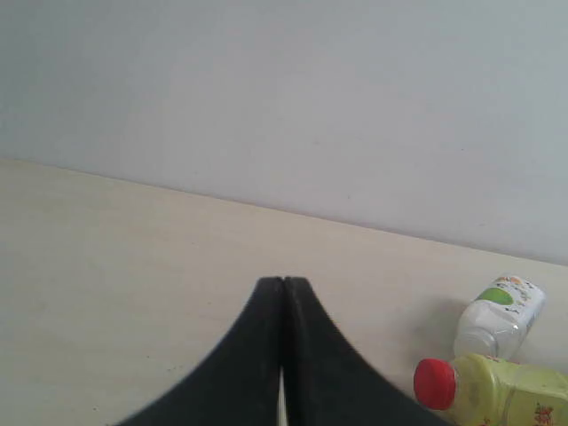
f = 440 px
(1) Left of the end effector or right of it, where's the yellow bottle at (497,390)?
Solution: Right.
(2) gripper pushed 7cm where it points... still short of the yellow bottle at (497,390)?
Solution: Yes.
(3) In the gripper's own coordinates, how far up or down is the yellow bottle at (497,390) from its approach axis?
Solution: 19.8cm down.
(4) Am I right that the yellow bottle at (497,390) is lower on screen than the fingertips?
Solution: Yes.
